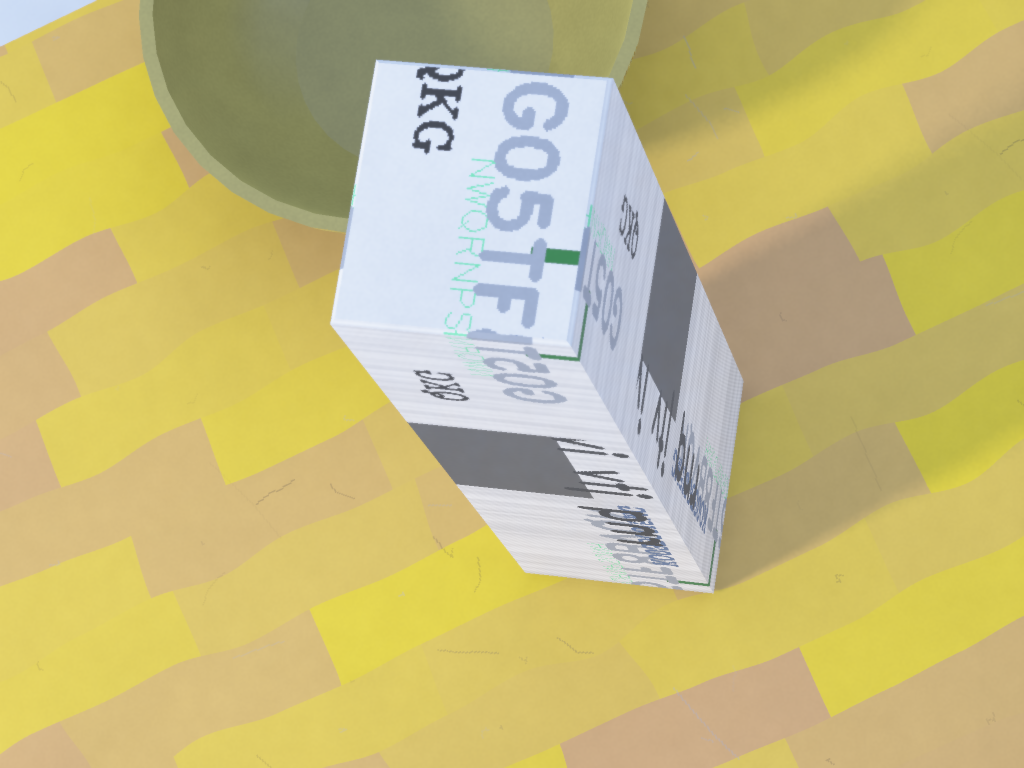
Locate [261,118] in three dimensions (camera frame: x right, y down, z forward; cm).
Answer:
(-5.4, -5.7, 74.6)

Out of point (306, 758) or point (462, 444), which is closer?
point (462, 444)

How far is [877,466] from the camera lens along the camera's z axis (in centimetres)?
71.1

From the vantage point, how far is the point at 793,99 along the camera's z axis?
2.419 ft

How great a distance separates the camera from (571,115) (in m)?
0.56

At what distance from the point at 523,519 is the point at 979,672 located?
10.0 centimetres

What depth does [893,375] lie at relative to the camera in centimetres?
71.6

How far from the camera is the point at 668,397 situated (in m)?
0.64

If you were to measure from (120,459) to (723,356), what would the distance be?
0.14 meters

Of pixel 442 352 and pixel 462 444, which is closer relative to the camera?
pixel 442 352

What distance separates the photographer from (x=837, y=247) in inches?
28.58

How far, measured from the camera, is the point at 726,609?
70.8 cm

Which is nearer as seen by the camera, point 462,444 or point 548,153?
point 548,153

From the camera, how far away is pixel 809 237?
0.73m

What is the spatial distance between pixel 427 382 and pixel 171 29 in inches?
7.17

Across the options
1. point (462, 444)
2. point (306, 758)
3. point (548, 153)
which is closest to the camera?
point (548, 153)

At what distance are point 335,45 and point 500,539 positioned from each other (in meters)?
0.13

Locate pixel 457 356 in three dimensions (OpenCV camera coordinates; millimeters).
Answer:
(-9, -4, 562)

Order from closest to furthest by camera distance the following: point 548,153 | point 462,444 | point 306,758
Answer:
1. point 548,153
2. point 462,444
3. point 306,758

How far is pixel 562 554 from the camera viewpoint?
2.281 ft

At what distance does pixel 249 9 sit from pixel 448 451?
0.17m

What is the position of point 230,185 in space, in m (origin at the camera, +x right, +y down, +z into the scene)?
(-0.058, -0.041, 0.715)

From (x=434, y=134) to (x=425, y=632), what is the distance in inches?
7.22
